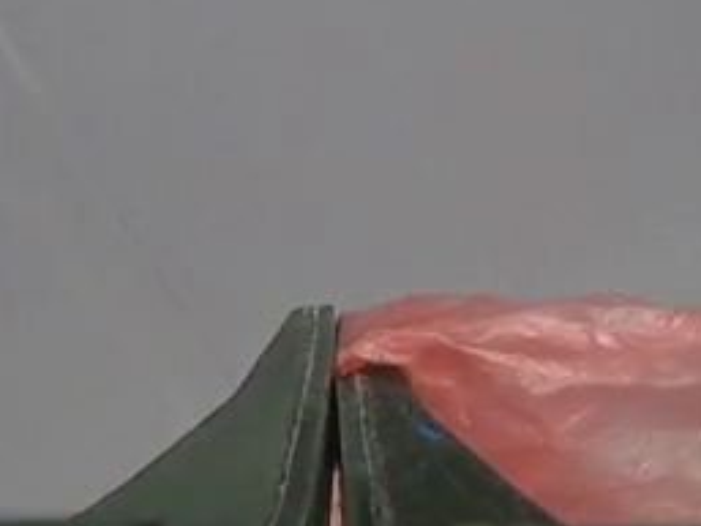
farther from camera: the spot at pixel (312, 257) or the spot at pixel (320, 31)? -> spot at pixel (312, 257)
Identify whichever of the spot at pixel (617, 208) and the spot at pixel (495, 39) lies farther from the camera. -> spot at pixel (617, 208)
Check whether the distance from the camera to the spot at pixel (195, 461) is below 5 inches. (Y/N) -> Y.
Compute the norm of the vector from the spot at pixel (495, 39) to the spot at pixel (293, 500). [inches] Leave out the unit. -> 16.5
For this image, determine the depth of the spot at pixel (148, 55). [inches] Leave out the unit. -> 17.6
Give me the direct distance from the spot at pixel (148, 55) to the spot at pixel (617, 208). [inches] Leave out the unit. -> 10.1
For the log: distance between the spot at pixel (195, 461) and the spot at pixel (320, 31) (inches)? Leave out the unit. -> 15.1
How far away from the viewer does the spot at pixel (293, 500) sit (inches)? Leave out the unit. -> 3.4
